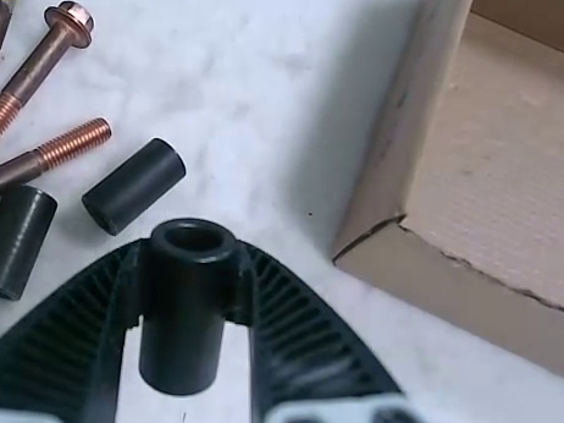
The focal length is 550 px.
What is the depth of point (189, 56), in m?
0.232
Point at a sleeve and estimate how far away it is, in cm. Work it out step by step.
Pixel: (187, 323)
Endpoints: (194, 394), (197, 219)
Apparent size = √((197 − 194)² + (394 − 219)²) = 175 px
Physical size ≈ 4.2 cm
Distance from the camera = focal length × physical size / apparent size = 550 × 4.2 / 175 = 13.2 cm
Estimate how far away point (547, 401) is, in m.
0.195
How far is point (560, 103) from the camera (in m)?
0.247
